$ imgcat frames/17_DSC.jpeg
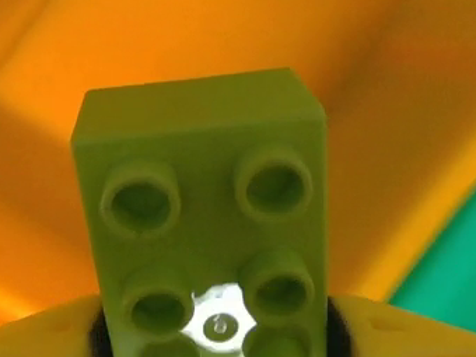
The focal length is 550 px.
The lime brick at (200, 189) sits three centimetres from the gripper's fingertips.
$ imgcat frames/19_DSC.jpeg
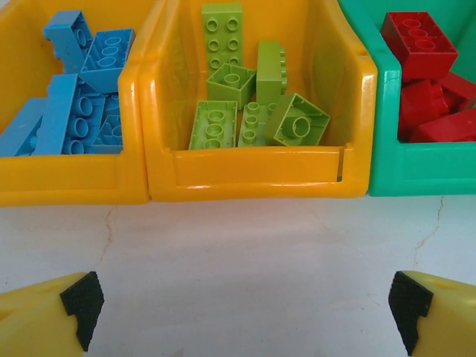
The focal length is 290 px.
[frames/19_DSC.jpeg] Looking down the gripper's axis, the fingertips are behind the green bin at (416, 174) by seven centimetres.
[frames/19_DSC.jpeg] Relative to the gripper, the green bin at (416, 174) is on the right.
